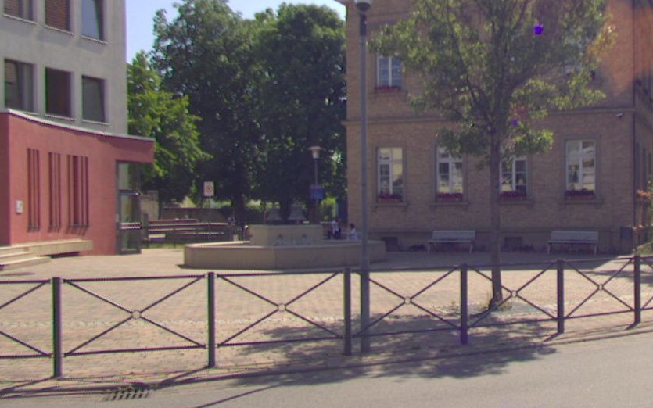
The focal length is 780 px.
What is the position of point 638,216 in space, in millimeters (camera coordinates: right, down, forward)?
(11874, 444, 28250)

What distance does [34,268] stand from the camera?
23.9m

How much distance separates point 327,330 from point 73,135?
20663 mm

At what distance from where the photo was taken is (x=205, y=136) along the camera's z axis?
47.8 meters

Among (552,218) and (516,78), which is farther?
(552,218)

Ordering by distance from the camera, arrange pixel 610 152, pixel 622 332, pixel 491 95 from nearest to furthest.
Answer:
pixel 622 332 < pixel 491 95 < pixel 610 152

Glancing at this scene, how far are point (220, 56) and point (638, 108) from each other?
94.4 ft

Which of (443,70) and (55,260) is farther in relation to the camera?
(55,260)

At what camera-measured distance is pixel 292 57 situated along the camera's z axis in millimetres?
48713

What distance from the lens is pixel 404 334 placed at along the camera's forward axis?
1075 cm

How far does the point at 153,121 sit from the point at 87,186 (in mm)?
11633

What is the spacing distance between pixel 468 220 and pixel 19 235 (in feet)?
47.9

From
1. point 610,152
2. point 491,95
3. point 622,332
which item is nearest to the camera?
point 622,332

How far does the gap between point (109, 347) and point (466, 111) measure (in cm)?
713

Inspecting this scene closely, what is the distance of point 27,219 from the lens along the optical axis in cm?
2660

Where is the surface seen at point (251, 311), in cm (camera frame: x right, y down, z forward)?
(-121, 177, 1374)

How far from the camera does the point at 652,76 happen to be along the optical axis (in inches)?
1375

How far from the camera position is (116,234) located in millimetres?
31845

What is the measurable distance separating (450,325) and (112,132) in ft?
86.4

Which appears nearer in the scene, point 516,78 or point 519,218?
point 516,78

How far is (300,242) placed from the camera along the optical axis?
967 inches

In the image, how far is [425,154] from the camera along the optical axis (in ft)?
97.4

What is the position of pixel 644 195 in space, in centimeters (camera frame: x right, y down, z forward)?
(1320, -39, 3071)
